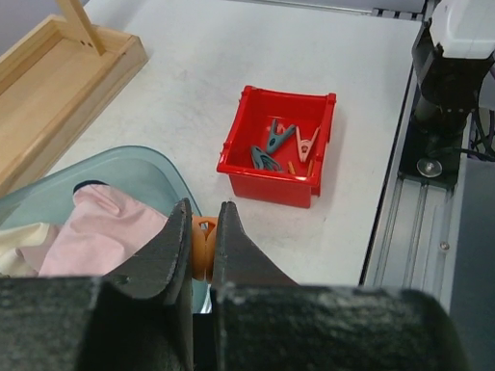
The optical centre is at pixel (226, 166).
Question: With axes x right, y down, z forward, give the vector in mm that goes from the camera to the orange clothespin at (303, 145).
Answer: 106, -29, 520

